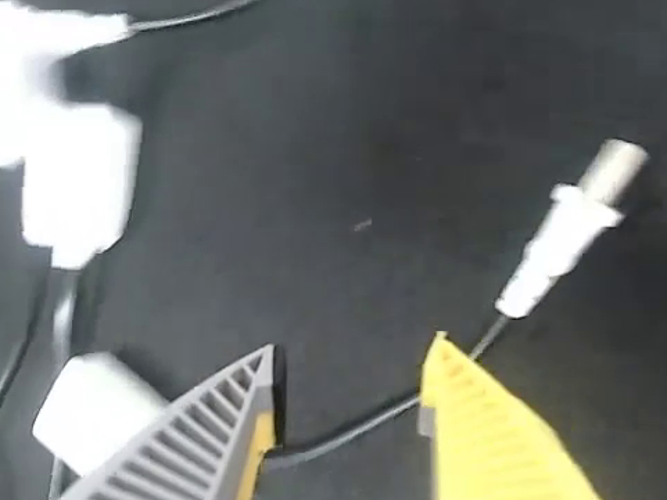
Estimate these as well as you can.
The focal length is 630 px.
[request] I'm wondering how far the spot at <377, 96> is from the spot at <340, 219>.
A. 23 mm
B. 41 mm
[reply] B. 41 mm
[request] The spot at <390, 54> to the spot at <334, 310>, how far?
A. 360 mm
B. 84 mm
C. 174 mm
D. 744 mm
[reply] B. 84 mm
[request] I want to know how far the spot at <390, 54> is from the camera.
A. 205 mm
B. 21 mm
C. 45 mm
D. 96 mm
[reply] A. 205 mm
[request] What is the distance between the camera and the spot at <247, 147>?
A. 221 mm
B. 139 mm
[reply] A. 221 mm
[request] distance from camera to the spot at <334, 310>?
A. 206 mm
B. 102 mm
[reply] A. 206 mm
[request] Distance from the spot at <107, 416> to the spot at <247, 147>?
A. 175 mm
B. 105 mm
C. 38 mm
D. 63 mm
[reply] B. 105 mm
